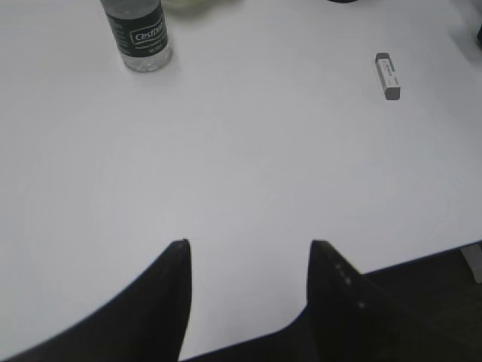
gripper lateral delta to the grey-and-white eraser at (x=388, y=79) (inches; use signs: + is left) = -6.5
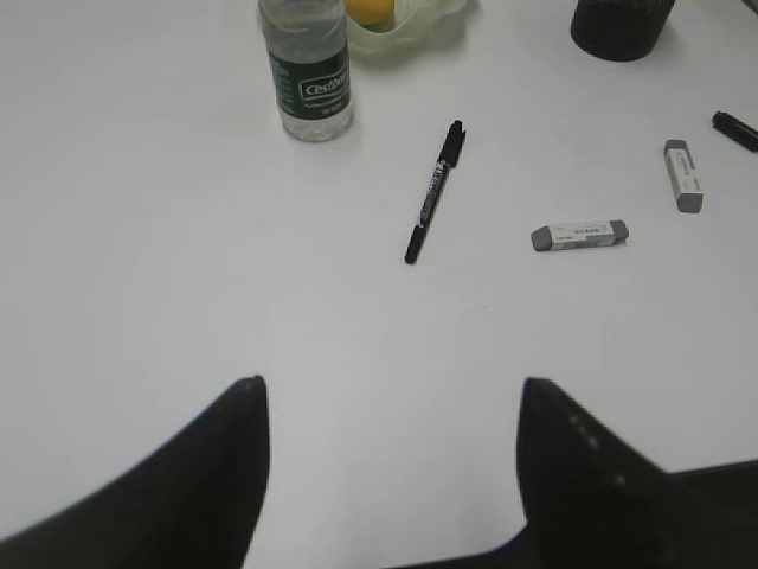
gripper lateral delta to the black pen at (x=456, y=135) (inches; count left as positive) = -2.2
